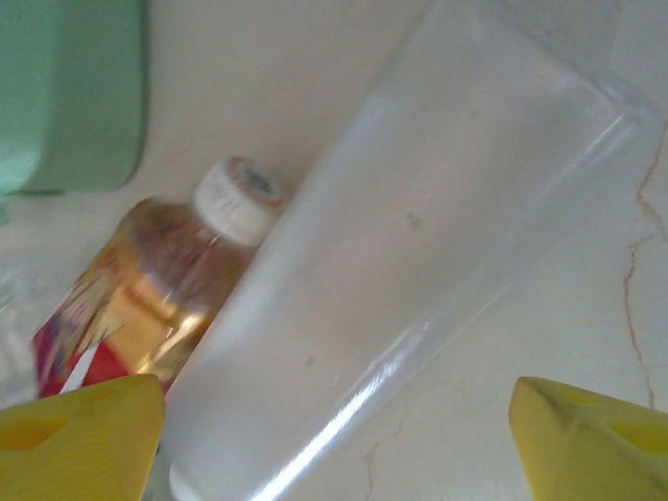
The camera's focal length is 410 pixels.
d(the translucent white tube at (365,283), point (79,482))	6.6 centimeters
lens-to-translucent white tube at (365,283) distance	9.8 centimeters
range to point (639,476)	5.7 centimeters
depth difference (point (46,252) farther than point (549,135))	18.2 centimeters
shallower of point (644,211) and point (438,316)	point (438,316)
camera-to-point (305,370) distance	11.1 centimeters
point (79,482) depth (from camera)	6.6 centimeters
